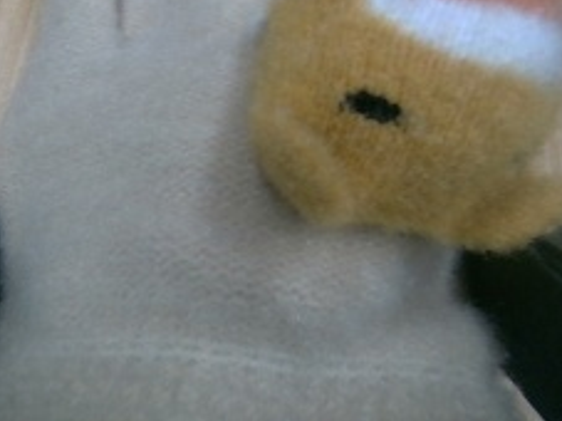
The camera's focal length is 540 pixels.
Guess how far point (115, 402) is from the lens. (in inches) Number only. 2.3
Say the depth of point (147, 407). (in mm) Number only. 57
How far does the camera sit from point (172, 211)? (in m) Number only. 0.069
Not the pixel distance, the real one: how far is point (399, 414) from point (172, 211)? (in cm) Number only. 3.8
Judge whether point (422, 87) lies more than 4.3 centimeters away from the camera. Yes.
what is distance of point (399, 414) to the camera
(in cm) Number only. 6.7
